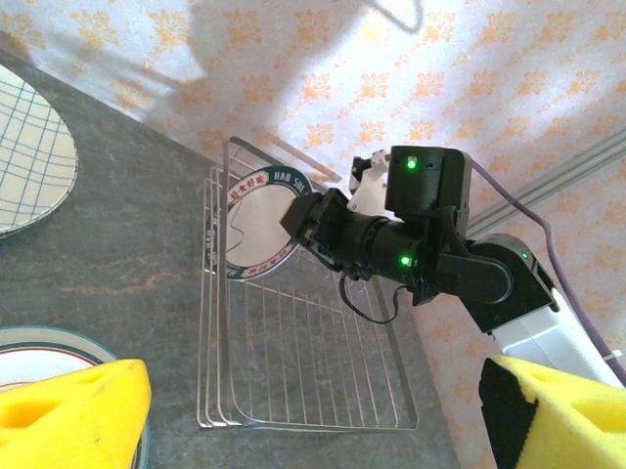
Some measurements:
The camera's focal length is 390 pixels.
Q: For alignment with the plate seen at (259, 244), what lateral step should the arm take? No need to be exact.
A: 3 in left.
Q: How far ahead along the tool axis is the plate seen at (259, 244) from the TCP? No need to be exact.
A: 15 in.
